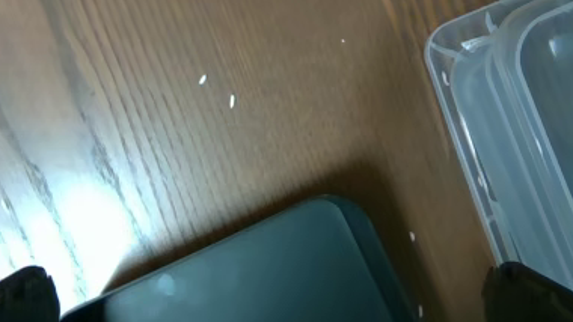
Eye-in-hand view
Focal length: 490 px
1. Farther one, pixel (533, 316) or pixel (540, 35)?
Pixel (540, 35)
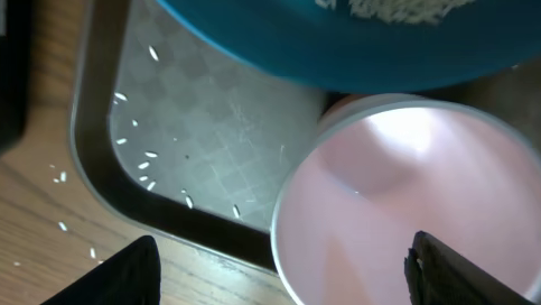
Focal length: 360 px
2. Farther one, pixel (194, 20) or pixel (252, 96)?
Pixel (252, 96)
